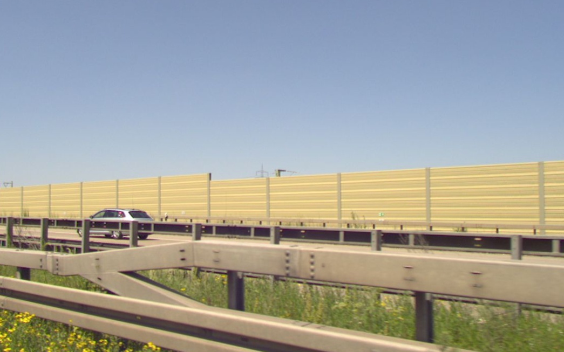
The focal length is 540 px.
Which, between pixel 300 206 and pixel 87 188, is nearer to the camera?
pixel 300 206

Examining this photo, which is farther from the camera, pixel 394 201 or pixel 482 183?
pixel 394 201

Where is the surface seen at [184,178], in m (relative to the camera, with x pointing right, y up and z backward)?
(-6.98, -0.18, -37.92)

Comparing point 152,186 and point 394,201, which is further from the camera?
point 152,186

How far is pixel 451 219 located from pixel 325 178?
7328mm

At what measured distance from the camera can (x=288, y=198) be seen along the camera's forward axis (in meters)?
32.8

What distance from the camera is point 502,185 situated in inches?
1028

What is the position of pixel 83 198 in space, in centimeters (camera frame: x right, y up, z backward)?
(-1711, -189, -4472)

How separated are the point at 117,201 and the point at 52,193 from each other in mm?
9562

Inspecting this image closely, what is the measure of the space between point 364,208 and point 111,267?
64.4ft

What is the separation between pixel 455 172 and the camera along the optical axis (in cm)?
2735

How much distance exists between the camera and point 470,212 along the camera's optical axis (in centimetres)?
2685

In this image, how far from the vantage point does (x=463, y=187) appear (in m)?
27.1

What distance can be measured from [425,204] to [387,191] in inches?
84.0

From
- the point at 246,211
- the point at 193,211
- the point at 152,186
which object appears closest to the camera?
the point at 246,211

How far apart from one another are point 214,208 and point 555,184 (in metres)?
19.9

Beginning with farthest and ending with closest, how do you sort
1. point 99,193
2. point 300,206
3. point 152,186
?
point 99,193
point 152,186
point 300,206

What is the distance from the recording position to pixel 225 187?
3570cm

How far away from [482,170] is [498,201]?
5.24 feet

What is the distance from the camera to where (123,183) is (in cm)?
4173

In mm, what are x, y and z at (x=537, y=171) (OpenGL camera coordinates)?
(11181, 188, -25317)

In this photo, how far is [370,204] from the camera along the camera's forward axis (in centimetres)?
2976

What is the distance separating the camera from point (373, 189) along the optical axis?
97.5 ft
